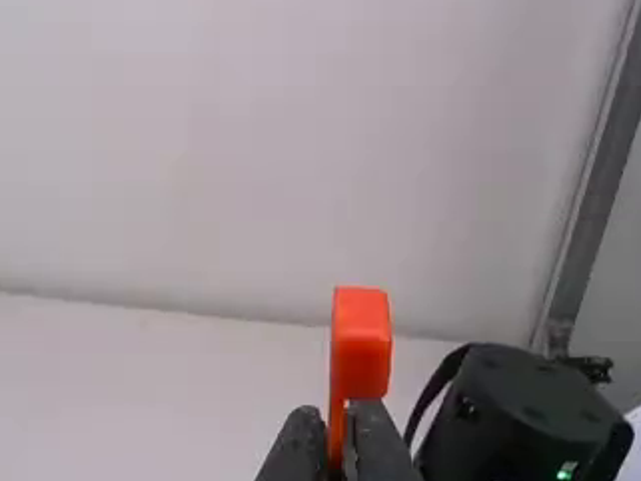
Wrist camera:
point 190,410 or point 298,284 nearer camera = point 190,410
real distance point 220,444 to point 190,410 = 5.9cm
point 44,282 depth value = 102.4cm
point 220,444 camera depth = 83.4cm
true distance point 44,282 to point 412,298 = 48.0cm
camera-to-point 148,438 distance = 82.4cm
